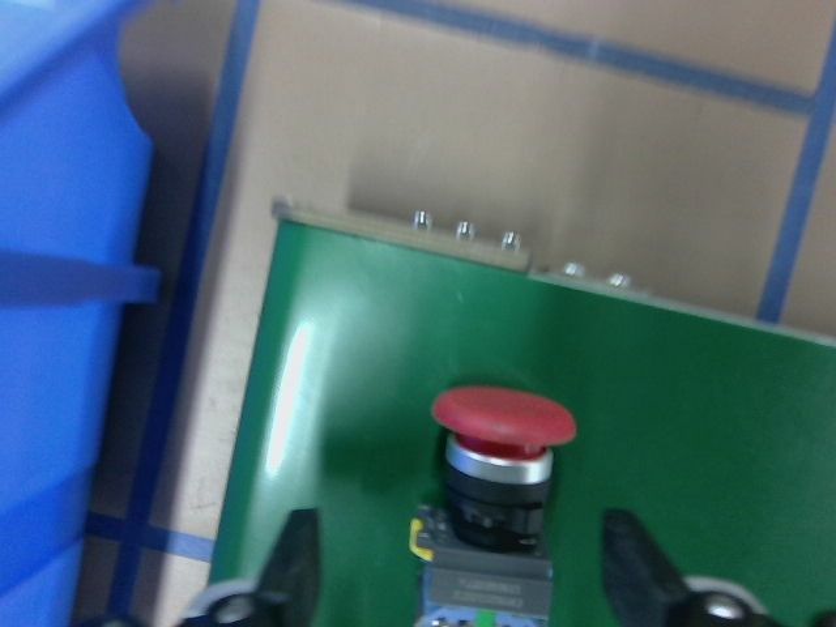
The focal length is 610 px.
[request] How big is the gap between the gripper tips and the red-capped button?
[A] 0.8 centimeters
[B] 1.7 centimeters
[C] 3.2 centimeters
[D] 6.3 centimeters
[reply] [C]
